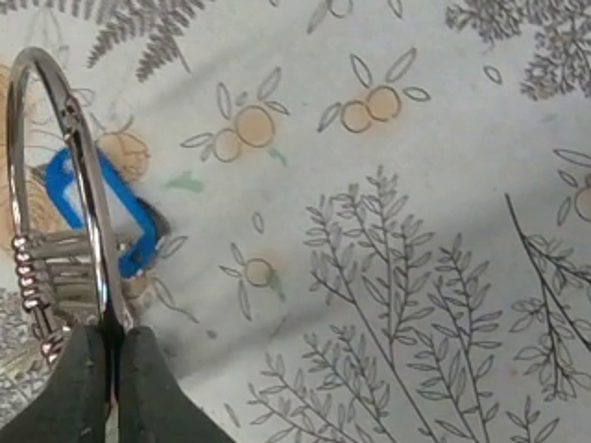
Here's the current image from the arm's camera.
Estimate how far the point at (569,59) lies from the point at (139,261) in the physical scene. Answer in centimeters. 12.8
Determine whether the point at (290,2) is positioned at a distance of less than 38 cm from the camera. Yes.
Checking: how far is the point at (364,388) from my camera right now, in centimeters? 22.7
